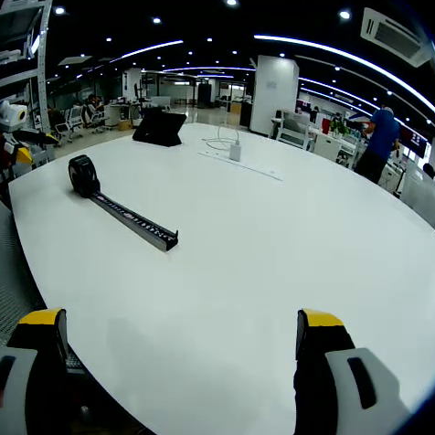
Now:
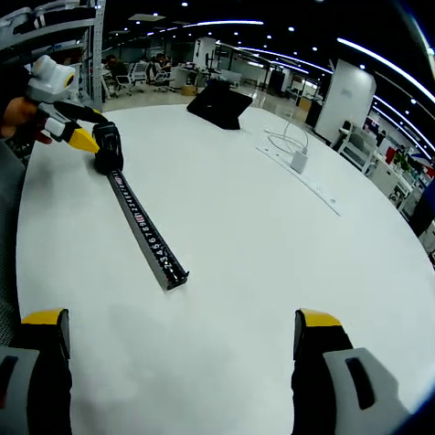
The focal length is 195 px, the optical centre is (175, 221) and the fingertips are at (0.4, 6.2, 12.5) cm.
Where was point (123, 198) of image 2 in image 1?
[110, 208]
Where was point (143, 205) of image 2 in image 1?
[127, 207]
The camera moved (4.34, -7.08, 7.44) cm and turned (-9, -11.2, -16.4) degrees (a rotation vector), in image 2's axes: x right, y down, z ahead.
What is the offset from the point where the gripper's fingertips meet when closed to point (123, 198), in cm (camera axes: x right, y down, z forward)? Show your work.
In image 1: (110, 208)
Lens distortion: small
Without the rotation = (110, 208) rotated by (9, 11.2, 16.4) degrees = (159, 166)
Shift in x = 159 - 123 = 36 px
Pixels from centre = 159 - 175 = -16 px
Depth = (focal length * move right - pixels from centre * move ahead) / shift = (195 * 4.34 - (-16) * 7.44) / 36 = (846.3 - (-119.04)) / 36 = 965.34 / 36 = 26.8 cm
Right of the camera: about -7.4 cm
Down from the camera: about -3.2 cm
From the fingertips = (right, down, depth) - fingertips = (-7.4, -3.2, 26.8) - (0.4, 6.2, 12.5) = (-7.8, -9.4, 14.3) cm
Would closing now pinch that exact spot? no
